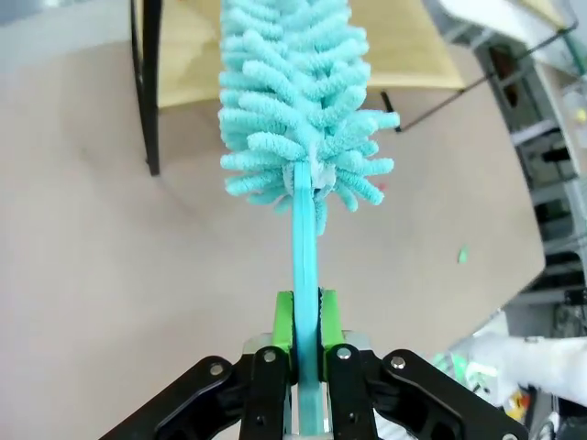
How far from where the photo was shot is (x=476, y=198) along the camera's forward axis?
59.7 centimetres

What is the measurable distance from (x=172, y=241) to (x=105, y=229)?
0.282ft

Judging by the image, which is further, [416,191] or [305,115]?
[416,191]

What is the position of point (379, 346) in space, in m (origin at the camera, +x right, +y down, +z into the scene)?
(0.126, 0.179, 0.458)

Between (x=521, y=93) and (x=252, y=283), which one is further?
(x=521, y=93)

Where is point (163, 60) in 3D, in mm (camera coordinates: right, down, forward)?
(-112, -141, 247)

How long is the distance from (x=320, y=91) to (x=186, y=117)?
1.121 feet

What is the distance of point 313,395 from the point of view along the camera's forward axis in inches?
4.53

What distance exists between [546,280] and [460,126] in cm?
180.5

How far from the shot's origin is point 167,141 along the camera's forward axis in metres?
0.40

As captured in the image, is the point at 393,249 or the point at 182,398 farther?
the point at 393,249

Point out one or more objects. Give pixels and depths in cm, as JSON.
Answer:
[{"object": "shelf board", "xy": [189, 65], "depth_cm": 25.5}]

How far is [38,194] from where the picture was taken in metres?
0.32

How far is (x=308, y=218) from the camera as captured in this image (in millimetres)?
132

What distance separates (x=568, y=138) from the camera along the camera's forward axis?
1.18 metres

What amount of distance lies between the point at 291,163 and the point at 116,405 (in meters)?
0.37

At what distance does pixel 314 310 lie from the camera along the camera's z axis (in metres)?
0.13

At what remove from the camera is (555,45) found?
1.24m
